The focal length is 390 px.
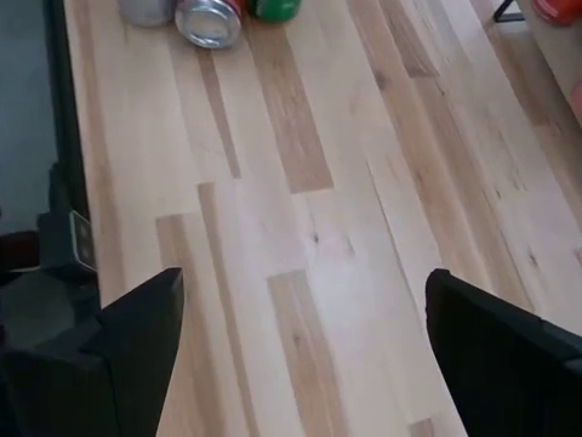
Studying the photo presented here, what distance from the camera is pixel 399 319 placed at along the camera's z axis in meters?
0.365

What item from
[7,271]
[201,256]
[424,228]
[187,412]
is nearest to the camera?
[187,412]

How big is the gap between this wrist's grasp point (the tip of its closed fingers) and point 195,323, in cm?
24.3

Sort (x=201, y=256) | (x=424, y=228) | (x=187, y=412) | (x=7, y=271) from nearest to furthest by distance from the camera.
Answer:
1. (x=187, y=412)
2. (x=201, y=256)
3. (x=424, y=228)
4. (x=7, y=271)

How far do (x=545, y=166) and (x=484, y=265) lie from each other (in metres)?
0.154

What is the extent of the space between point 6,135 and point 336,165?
1138mm

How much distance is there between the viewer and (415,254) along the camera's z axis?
390mm

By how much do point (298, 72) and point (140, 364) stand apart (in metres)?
0.411

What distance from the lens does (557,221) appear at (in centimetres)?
43.7

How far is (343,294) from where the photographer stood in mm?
362

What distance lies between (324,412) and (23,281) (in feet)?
3.244

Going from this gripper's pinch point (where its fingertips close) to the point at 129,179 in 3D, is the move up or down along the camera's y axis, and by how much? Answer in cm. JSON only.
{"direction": "up", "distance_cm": 5.6}

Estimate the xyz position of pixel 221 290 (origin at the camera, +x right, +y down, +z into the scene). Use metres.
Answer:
(-0.061, 0.063, 0.340)

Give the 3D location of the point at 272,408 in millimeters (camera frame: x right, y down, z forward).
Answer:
(-16, 155, 317)

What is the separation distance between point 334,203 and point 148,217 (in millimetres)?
176

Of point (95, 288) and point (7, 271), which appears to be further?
point (7, 271)

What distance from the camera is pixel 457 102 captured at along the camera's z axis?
46.6cm

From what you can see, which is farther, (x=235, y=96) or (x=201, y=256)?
(x=235, y=96)

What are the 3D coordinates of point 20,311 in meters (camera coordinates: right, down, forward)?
(-0.698, 0.239, 0.966)

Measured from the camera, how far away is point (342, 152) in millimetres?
412

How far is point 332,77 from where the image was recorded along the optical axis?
0.442m

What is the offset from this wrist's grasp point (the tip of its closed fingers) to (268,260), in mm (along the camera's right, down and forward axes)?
(-26, 19, 249)

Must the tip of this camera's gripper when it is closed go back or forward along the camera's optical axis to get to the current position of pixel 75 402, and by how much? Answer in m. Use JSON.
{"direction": "back", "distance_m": 0.058}

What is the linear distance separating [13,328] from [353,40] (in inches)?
40.90

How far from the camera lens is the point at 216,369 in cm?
31.8

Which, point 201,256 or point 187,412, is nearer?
point 187,412

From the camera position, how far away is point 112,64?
15.46 inches
